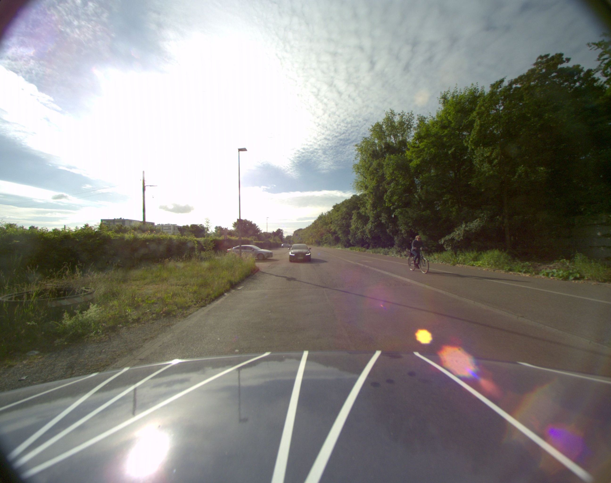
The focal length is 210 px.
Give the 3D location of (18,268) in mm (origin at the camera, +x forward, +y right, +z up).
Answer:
(6968, -9342, -814)

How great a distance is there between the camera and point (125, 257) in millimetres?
11779

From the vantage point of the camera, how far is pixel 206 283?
805 centimetres

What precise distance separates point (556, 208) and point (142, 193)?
3025cm

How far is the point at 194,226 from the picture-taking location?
73.9 metres

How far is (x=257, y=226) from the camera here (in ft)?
237

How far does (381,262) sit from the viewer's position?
38.9ft

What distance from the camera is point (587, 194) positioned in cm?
1179

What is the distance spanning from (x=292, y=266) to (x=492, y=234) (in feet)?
43.4

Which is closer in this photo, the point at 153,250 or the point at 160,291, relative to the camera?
the point at 160,291

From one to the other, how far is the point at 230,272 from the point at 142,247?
22.1 feet

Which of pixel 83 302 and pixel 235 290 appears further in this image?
pixel 235 290

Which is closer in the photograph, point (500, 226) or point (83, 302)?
point (83, 302)

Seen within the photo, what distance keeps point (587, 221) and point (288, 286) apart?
16251 mm

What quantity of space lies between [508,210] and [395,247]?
332 inches

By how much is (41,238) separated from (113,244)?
288 cm

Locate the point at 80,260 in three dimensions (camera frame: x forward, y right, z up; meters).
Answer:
(9.12, -9.60, -0.69)

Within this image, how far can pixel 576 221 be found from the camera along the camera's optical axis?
12000 mm

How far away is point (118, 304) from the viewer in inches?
202

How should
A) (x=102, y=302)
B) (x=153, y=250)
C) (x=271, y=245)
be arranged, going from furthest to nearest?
1. (x=271, y=245)
2. (x=153, y=250)
3. (x=102, y=302)

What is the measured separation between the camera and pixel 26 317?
11.2 ft

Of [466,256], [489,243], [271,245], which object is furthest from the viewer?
[271,245]

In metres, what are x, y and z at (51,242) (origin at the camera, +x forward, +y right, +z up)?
(8.18, -9.71, 0.06)
